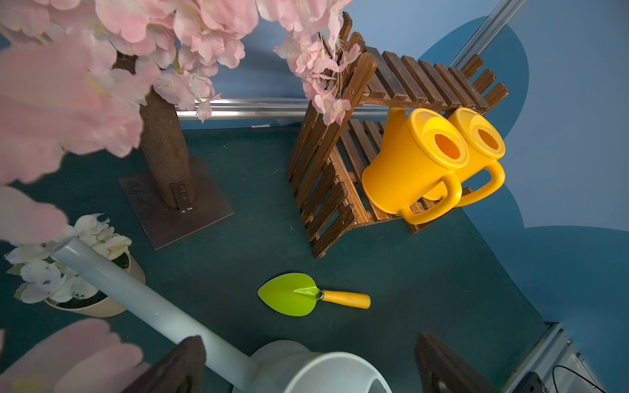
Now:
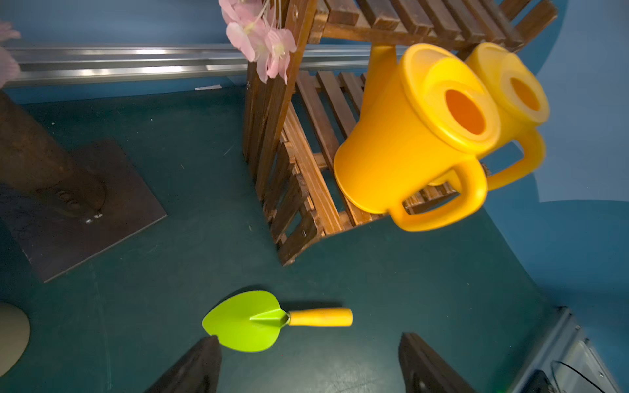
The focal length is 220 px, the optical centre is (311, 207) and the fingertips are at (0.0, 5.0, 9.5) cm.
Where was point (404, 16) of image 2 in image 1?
[410, 93]
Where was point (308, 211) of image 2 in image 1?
[347, 205]
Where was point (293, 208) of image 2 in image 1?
[334, 206]
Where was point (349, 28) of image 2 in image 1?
[379, 99]
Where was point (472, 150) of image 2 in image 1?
[452, 167]
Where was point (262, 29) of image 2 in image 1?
[331, 98]
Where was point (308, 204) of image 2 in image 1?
[347, 201]
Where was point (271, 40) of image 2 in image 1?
[336, 104]
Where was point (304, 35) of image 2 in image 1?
[355, 102]
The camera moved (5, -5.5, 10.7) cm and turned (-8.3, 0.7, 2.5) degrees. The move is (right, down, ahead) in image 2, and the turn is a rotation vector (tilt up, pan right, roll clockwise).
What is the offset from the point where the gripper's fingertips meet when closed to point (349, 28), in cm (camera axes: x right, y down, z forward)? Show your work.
Same point in image 1: (379, 99)
Lens distortion: small
Without the rotation = (379, 99) rotated by (8.3, -0.7, -2.5) degrees = (376, 53)
Shift in x = 376 - 349 = 27 px
Pixels from centre = 376 - 311 = 65 px
Depth = (focal length * move right - pixels from centre * move ahead) / shift = (220 * 5 - 65 * 10.7) / 27 = (1100 - 695.5) / 27 = 404.5 / 27 = 15.0 cm
Right of the camera ~ 2.6 cm
Down from the camera ~ -11.4 cm
From the fingertips = (right, down, depth) - fingertips = (2.6, -11.4, 15.0) - (0.0, 5.0, 9.5) = (2.6, -16.4, 5.5) cm
Between the fingers? no
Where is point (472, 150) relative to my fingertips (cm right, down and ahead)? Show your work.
Same point in image 1: (452, 167)
Lens distortion: small
Without the rotation = (452, 167) rotated by (8.3, -0.7, -2.5) degrees = (451, 127)
Shift in y = 127 - 150 = -23 px
Pixels from centre = 127 - 207 = -80 px
Depth = (focal length * move down - pixels from centre * move ahead) / shift = (220 * (-5.5) - (-80) * 10.7) / (-23) = (-1210 - (-856)) / (-23) = -354 / (-23) = 15.4 cm
Right of the camera ~ 11.3 cm
Down from the camera ~ -3.8 cm
From the fingertips = (right, down, depth) - fingertips = (11.3, -3.8, 15.4) - (0.0, 5.0, 9.5) = (11.3, -8.8, 5.9) cm
Between the fingers? no
